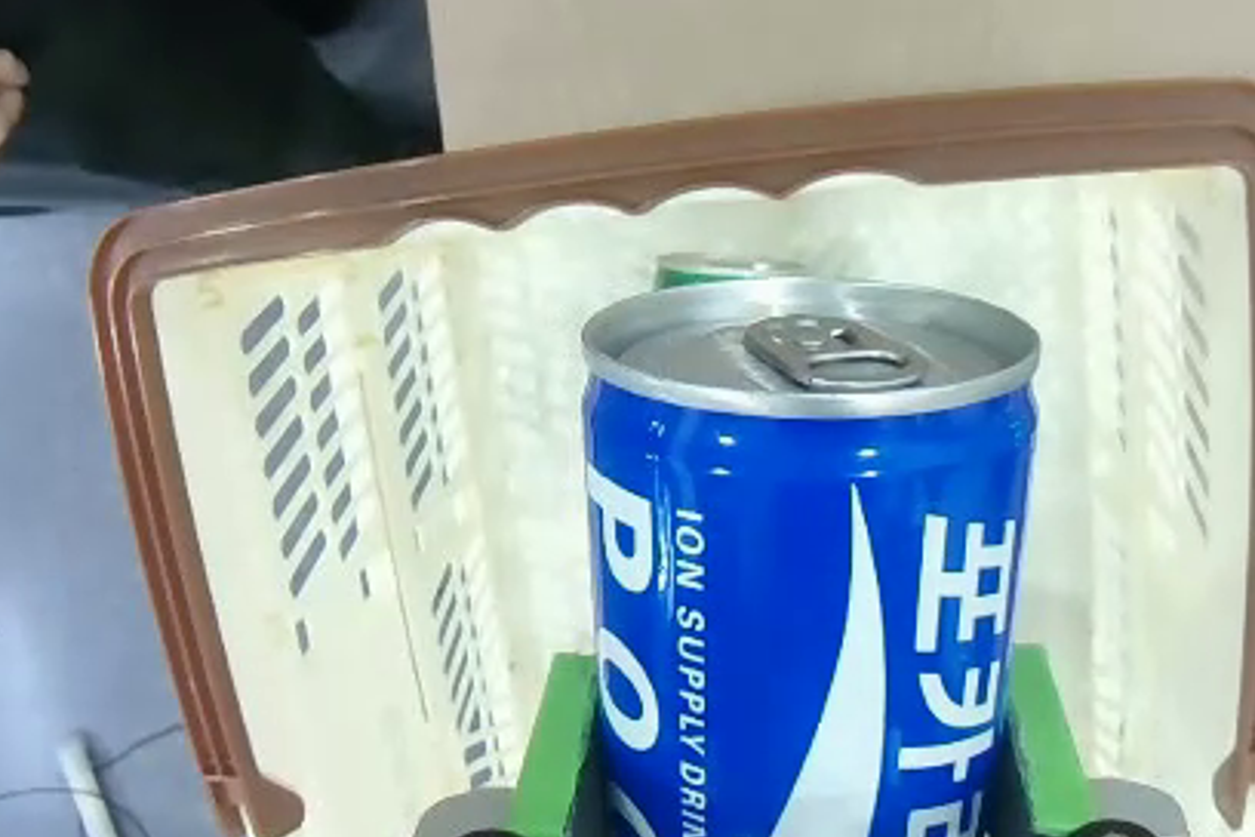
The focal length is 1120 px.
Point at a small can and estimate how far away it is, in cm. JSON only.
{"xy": [813, 447], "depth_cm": 10.3}
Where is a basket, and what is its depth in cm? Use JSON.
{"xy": [339, 355], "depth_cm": 31.9}
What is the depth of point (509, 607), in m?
0.443
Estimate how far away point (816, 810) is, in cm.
11.3
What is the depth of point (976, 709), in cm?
11.5
